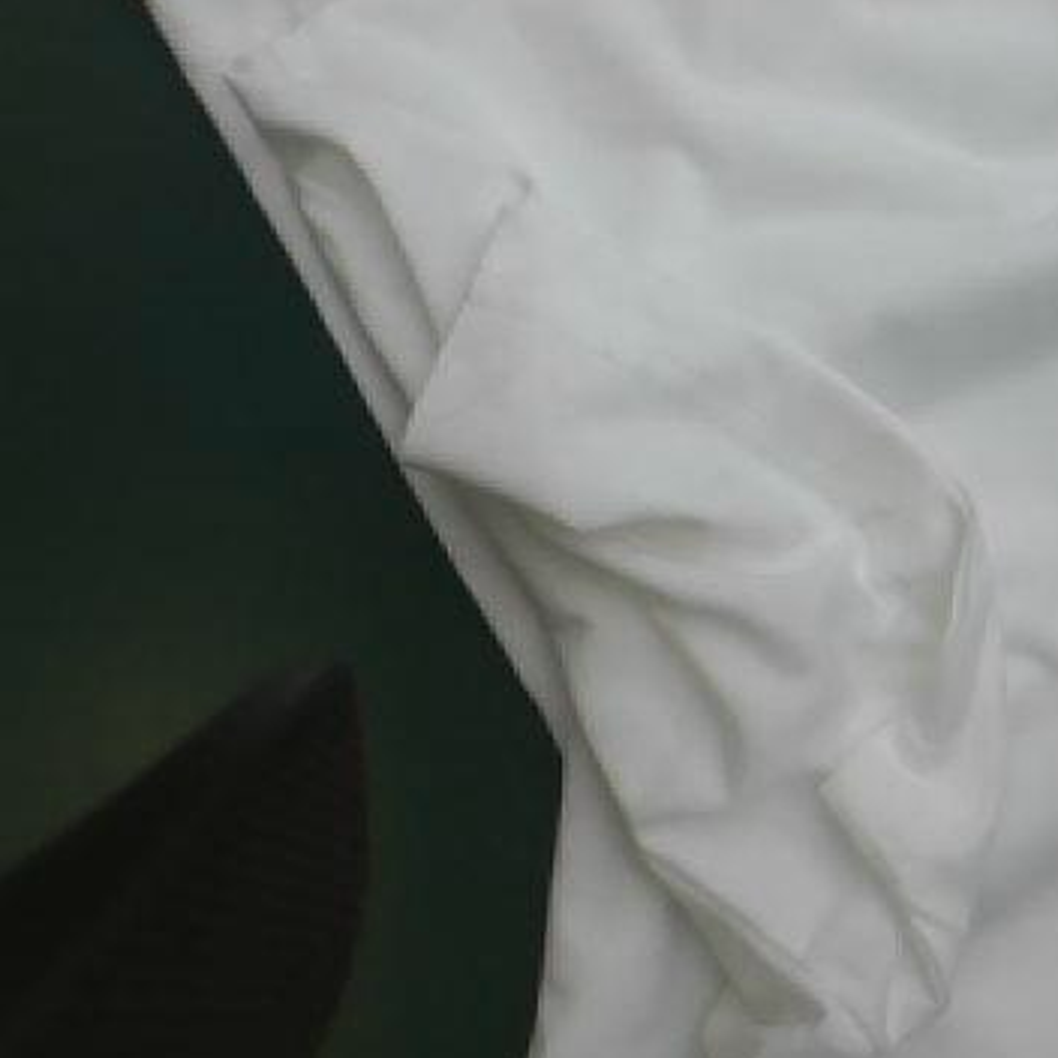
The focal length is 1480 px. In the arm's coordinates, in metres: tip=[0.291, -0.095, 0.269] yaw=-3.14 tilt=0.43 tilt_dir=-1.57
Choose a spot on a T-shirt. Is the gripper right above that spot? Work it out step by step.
T-shirt: at (951, 232)
Going straight down, the gripper lands at: (765, 604)
Error right in the picture ≈ 0.040 m
Error up in the picture ≈ 0.074 m
Picture right, in the arm's axes = (cos(yaw), sin(yaw)) = (cos(-3.14), sin(-3.14)) = (-1.000, -0.002)
Picture up, in the arm's axes = (-sin(yaw), cos(yaw)) = (0.002, -1.000)
Move = error right * picture right + error up * picture up = 0.040 * (-1.000, -0.002) + 0.074 * (0.002, -1.000) = (-0.040, -0.074) m
Goal = tip + move = (0.291, -0.095) + (-0.040, -0.074) = (0.251, -0.169) m
Length of the move = sqrt((-0.040)^2 + (-0.074)^2) = 0.084 m
Lined up (within 0.02 m)? 0.084 >= 0.02, so no
